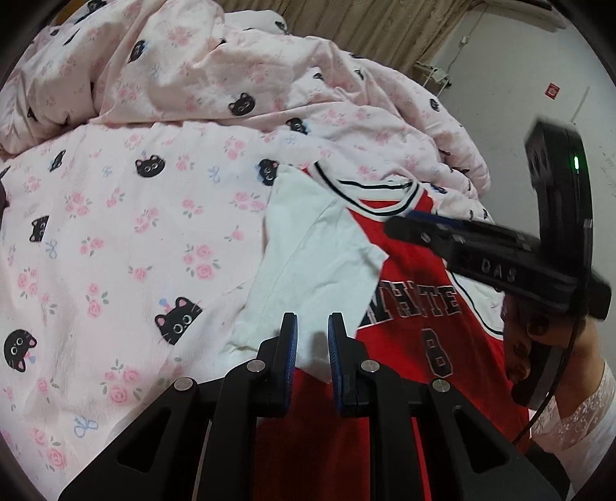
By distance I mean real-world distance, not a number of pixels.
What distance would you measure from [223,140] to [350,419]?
274 millimetres

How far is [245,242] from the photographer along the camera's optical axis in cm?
17.7

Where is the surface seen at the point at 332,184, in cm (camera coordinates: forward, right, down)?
(24.3, 2.5, -8.1)

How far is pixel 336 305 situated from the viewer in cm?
16.0

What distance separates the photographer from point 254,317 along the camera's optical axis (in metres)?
0.14

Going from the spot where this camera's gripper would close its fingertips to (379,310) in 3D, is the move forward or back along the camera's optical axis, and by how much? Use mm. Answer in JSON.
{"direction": "forward", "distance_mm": 49}

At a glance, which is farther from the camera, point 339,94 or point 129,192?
point 339,94

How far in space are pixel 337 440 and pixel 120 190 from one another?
0.25m

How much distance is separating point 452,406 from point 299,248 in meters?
0.15

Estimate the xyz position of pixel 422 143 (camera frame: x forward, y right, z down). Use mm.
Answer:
(337, 196, -201)

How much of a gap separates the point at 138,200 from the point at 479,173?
71.0 centimetres

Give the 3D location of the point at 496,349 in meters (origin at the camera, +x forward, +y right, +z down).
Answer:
(0.209, 0.233, 0.111)

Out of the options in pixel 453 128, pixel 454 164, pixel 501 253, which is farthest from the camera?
pixel 454 164

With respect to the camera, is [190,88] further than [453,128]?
No

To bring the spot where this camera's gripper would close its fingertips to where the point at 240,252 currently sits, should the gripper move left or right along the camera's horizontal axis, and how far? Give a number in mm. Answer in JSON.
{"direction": "left", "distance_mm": 51}

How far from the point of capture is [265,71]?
0.21 metres

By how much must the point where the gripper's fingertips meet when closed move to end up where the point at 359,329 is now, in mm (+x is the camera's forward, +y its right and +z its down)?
(33, 37, 16)

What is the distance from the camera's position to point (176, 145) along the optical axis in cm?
19.6

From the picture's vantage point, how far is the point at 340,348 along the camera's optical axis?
8.5 cm

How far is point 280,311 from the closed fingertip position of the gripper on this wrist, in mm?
23

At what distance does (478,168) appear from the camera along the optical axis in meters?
0.47

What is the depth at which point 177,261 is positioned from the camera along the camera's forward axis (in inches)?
5.68

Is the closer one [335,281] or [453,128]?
[335,281]

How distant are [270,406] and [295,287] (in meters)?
0.10

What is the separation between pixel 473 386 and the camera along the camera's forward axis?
0.536 ft

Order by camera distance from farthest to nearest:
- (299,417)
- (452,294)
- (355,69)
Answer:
(355,69) > (452,294) > (299,417)

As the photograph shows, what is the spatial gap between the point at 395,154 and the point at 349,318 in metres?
0.27
